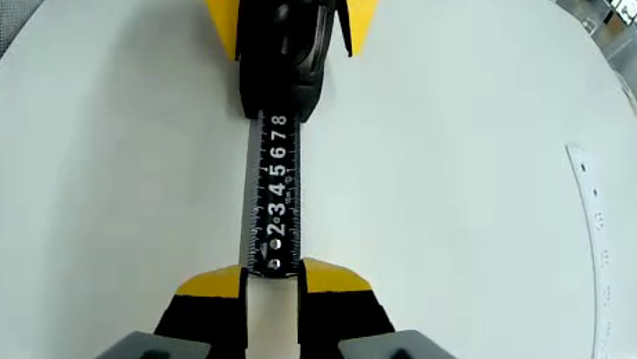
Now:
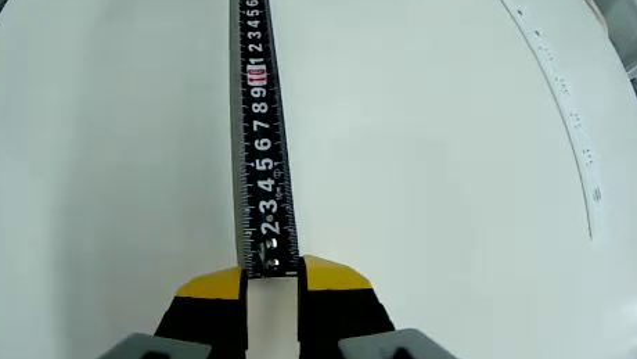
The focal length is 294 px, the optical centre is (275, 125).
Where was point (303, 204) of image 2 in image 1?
out of view
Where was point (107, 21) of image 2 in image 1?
[77, 212]
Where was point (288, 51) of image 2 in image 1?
hidden
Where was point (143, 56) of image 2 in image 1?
[126, 296]
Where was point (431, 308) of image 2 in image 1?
out of view
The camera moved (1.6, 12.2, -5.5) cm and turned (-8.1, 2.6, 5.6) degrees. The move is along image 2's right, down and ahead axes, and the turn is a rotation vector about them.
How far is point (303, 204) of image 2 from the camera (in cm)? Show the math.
Match in image 1: out of view, so can't triangulate
Estimated depth: about 14.8 cm
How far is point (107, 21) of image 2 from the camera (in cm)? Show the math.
Match in image 1: (77, 212)
Lens distortion: too large to triangulate
Estimated depth: about 19.1 cm
